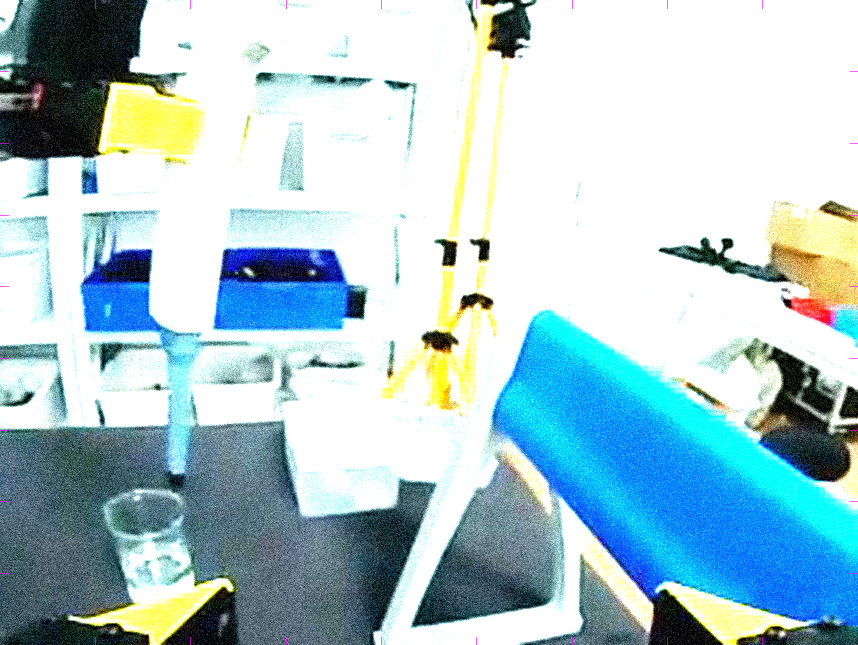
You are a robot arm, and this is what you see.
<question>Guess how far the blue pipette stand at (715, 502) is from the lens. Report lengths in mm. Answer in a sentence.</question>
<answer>Seen from the camera, the blue pipette stand at (715, 502) lies at a depth of 181 millimetres.</answer>
